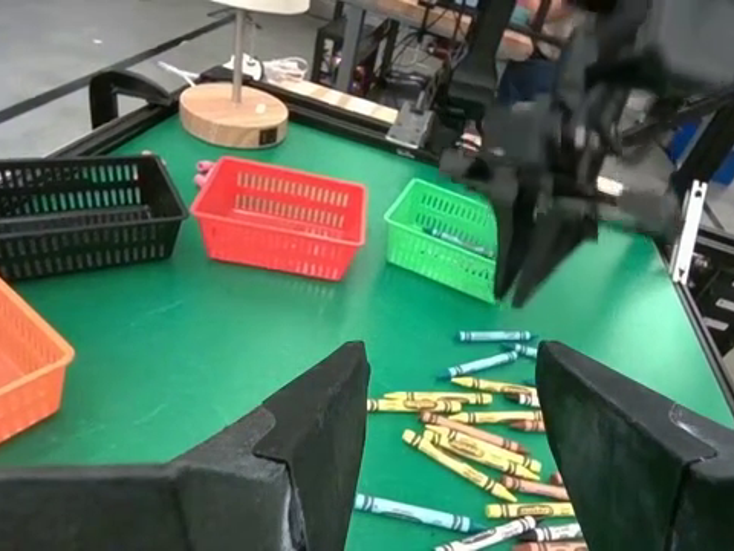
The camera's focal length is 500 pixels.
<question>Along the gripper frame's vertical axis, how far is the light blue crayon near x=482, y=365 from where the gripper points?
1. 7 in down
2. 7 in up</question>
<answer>1. 7 in down</answer>
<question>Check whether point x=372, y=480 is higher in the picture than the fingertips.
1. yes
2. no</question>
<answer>2. no</answer>
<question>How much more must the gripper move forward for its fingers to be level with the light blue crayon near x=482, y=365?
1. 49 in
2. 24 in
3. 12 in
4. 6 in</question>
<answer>3. 12 in</answer>
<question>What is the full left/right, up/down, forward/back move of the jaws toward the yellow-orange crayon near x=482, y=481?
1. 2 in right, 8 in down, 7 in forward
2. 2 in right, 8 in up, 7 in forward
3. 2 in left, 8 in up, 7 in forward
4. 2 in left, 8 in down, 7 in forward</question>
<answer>1. 2 in right, 8 in down, 7 in forward</answer>
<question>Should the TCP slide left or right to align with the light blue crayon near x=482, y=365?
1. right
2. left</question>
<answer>1. right</answer>
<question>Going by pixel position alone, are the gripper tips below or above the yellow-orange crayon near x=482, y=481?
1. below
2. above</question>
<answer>2. above</answer>
